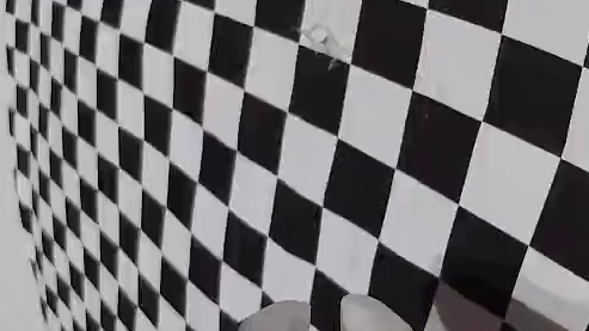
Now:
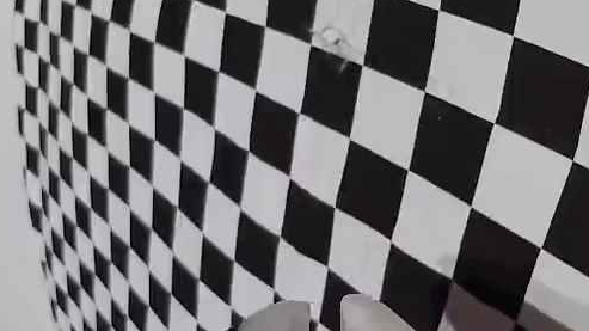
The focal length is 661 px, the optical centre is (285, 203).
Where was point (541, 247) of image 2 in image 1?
[529, 245]
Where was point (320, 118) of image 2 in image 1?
[308, 117]
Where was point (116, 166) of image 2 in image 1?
[105, 167]
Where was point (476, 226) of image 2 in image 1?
[463, 224]
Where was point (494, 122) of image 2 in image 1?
[481, 120]
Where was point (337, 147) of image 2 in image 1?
[325, 146]
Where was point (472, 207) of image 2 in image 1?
[459, 205]
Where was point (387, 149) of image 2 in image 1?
[375, 148]
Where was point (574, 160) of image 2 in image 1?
[561, 158]
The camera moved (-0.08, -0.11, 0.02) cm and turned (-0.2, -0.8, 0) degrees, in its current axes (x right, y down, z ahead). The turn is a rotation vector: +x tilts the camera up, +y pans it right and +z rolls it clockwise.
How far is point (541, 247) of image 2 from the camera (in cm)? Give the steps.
In image 1: (529, 245)
Lens distortion: too large to triangulate
Depth by eye ≈ 13.2 cm
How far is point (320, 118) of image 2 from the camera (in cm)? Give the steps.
In image 1: (308, 117)
Lens distortion: small
Without the rotation = (308, 117) rotated by (0.2, 0.8, 0) degrees = (317, 115)
Disparity in x = 317 - 320 = -3 px, too small to triangulate
Depth by eye ≈ 17.7 cm
